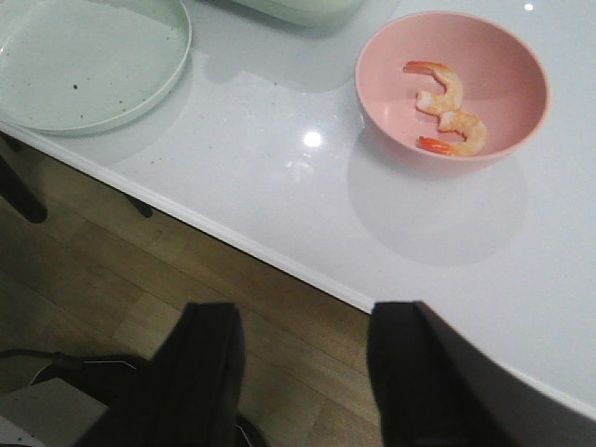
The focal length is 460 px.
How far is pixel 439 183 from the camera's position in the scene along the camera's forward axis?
1.166 feet

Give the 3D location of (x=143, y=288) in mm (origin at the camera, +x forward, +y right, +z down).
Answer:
(1105, -364, 181)

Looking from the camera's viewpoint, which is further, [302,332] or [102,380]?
[302,332]

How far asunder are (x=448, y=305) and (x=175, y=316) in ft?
2.867

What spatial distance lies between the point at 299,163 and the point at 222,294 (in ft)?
2.611

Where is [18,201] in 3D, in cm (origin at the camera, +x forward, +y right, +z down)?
(109.4, -65.5, -2.6)

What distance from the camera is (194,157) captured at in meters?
0.364

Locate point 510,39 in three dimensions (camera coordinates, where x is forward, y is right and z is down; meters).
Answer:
(0.343, 0.159, -0.128)

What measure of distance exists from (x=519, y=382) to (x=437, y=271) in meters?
0.255

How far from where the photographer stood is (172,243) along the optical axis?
3.789ft

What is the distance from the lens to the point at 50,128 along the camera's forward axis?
35.2 centimetres

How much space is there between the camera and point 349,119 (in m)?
0.382

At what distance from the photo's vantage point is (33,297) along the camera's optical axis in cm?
109.5

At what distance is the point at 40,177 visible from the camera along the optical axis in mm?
1237

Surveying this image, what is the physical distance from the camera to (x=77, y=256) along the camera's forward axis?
1.140 m

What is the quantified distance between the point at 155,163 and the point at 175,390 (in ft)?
0.997

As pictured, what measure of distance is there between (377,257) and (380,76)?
14.3 cm

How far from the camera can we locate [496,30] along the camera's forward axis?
0.346 meters

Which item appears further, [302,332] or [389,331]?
[302,332]

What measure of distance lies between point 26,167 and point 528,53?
1283 mm

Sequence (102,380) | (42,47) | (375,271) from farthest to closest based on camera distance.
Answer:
(102,380), (42,47), (375,271)

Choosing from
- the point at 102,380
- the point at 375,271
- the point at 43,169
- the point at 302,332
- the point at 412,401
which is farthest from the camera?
the point at 43,169

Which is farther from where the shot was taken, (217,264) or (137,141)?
(217,264)
